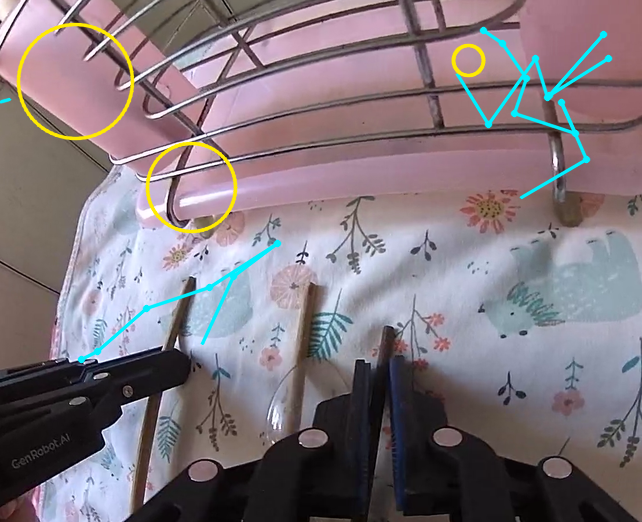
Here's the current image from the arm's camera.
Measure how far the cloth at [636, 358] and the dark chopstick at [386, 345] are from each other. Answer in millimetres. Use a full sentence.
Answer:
A straight line from the cloth at [636, 358] to the dark chopstick at [386, 345] would be 93 mm long.
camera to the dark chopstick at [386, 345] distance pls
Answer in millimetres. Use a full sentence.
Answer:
Along the camera's viewing axis, the dark chopstick at [386, 345] is 125 mm out.
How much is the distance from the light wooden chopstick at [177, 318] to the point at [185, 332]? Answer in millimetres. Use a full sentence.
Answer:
The light wooden chopstick at [177, 318] and the point at [185, 332] sit about 10 mm from each other.
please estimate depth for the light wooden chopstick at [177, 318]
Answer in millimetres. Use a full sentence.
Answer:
The image puts the light wooden chopstick at [177, 318] at a depth of 181 mm.
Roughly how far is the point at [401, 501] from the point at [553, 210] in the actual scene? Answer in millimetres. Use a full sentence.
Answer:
distance from the point at [401, 501] to the point at [553, 210] is roughly 121 mm
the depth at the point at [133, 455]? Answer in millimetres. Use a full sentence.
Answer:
The scene depth at the point at [133, 455] is 163 mm.
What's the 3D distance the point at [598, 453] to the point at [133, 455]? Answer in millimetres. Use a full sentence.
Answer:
The segment joining the point at [598, 453] and the point at [133, 455] has a length of 223 mm.
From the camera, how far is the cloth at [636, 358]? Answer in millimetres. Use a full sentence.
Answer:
In camera coordinates, the cloth at [636, 358] has a depth of 83 mm.
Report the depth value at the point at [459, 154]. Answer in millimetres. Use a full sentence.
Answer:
In camera coordinates, the point at [459, 154] has a depth of 109 mm.
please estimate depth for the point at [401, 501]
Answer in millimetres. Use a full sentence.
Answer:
Along the camera's viewing axis, the point at [401, 501] is 64 mm out.
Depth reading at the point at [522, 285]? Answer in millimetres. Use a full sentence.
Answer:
The point at [522, 285] has a depth from the camera of 114 mm.
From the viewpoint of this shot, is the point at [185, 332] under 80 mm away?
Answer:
no
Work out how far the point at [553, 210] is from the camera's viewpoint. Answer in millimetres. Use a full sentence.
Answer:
The range from the camera to the point at [553, 210] is 121 mm.
